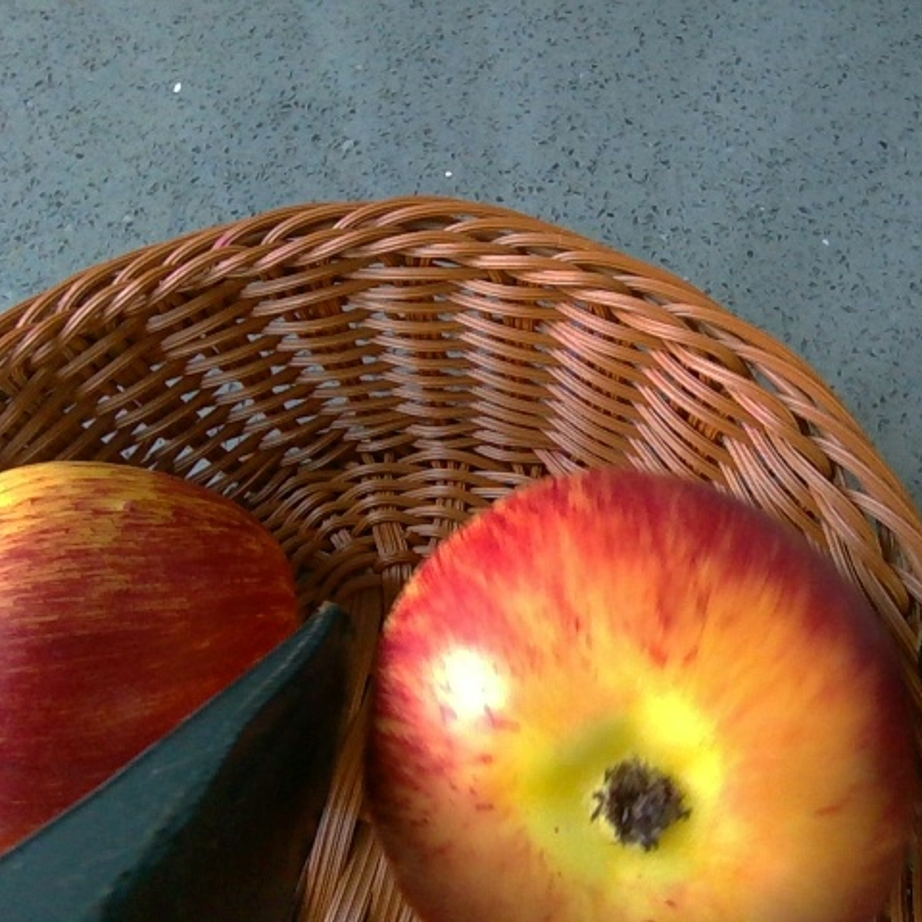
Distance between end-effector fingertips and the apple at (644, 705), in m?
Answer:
0.025
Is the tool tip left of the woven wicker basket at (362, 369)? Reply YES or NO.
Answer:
NO
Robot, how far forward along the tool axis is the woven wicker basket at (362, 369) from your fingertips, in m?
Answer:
0.104
